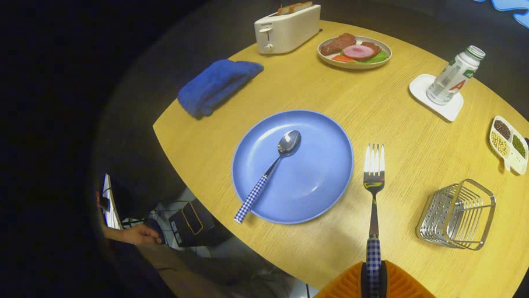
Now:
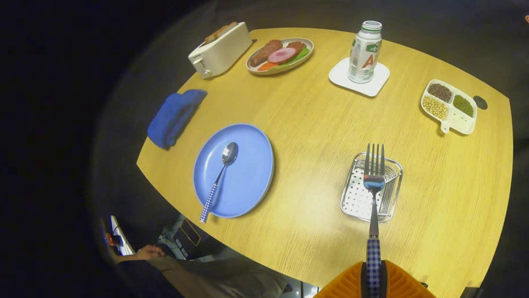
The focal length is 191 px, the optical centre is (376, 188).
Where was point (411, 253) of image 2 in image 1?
[464, 279]
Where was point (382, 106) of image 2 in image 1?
[457, 132]
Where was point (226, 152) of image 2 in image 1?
[286, 140]
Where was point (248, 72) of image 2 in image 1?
[318, 59]
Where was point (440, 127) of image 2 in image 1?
[502, 164]
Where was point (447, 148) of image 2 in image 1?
[505, 185]
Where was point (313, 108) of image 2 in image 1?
[394, 118]
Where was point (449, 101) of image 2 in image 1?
[509, 140]
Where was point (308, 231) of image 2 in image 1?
hidden
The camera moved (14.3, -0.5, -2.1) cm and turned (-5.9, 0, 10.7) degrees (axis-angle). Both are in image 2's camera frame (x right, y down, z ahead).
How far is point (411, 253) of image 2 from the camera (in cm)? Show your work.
Match in image 1: (464, 279)
Lens distortion: too large to triangulate
Depth by eye: about 35.9 cm
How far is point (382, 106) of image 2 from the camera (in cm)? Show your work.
Match in image 1: (457, 132)
Lens distortion: too large to triangulate
Depth by eye: about 40.6 cm
